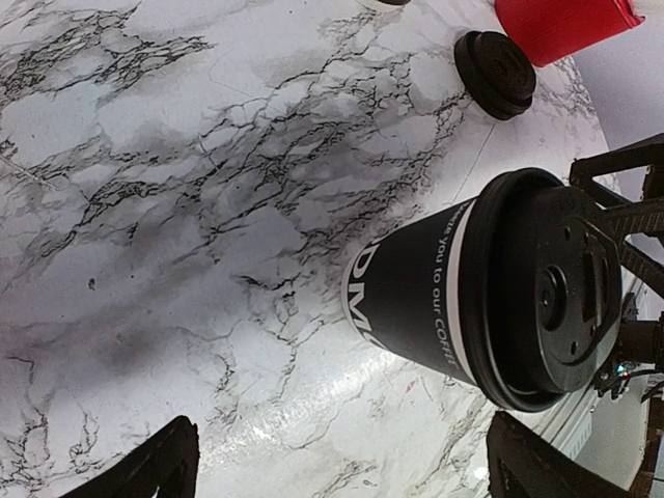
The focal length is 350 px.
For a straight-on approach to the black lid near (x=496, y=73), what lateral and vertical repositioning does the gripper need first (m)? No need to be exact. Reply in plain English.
Roughly 0.13 m to the right and 0.12 m up.

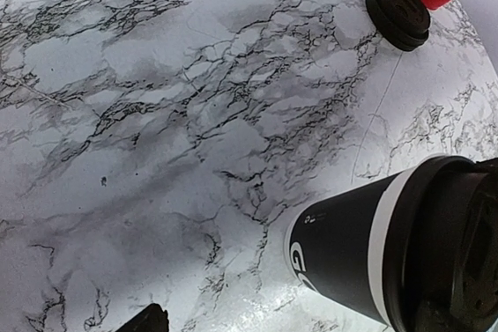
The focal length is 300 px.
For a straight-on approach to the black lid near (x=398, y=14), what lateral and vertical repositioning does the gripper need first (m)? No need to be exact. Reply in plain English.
Roughly 0.12 m to the right and 0.12 m up.

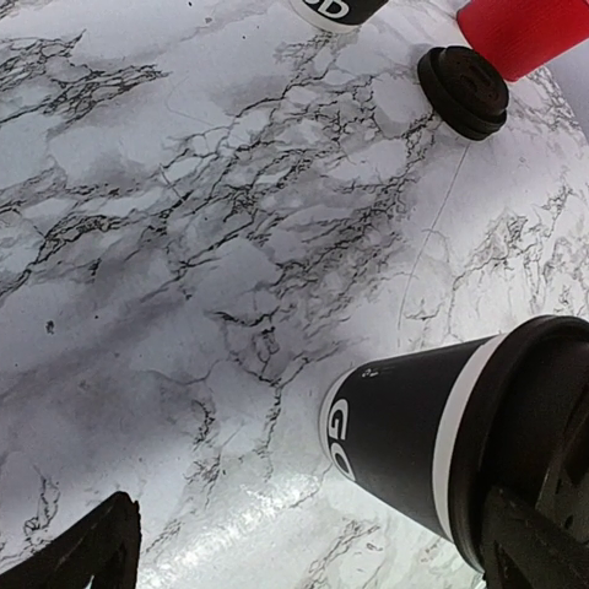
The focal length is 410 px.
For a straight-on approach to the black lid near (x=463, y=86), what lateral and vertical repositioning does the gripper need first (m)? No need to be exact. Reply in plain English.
Roughly 0.12 m to the right and 0.12 m up.

